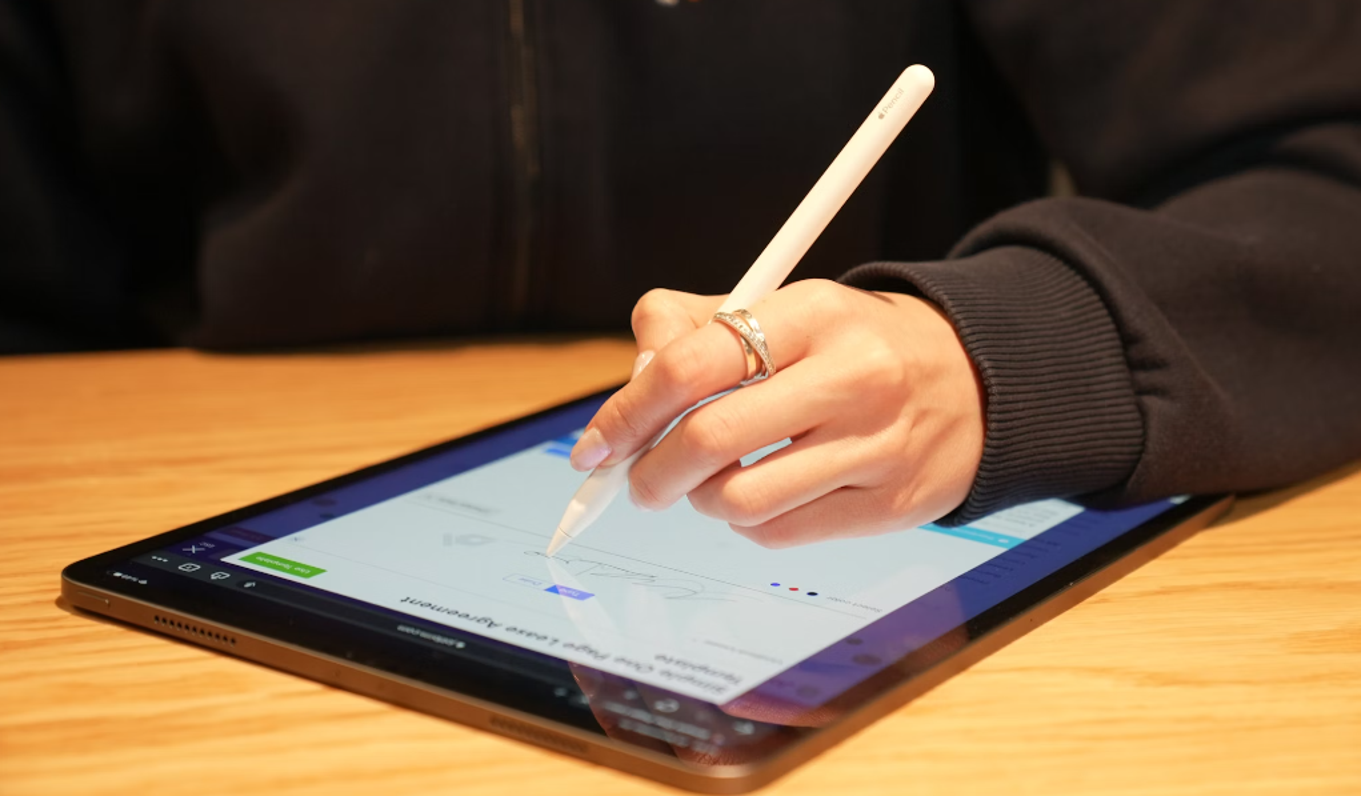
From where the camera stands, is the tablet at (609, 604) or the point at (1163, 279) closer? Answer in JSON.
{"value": "tablet at (609, 604)"}
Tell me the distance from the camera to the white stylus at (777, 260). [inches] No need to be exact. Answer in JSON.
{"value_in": 20}
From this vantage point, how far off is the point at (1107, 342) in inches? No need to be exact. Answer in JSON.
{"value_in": 22}
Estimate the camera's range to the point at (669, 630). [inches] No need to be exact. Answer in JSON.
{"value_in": 18}
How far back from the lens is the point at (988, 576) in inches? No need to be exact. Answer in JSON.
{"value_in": 20}
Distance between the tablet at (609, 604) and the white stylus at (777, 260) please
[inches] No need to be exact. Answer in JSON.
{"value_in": 4}
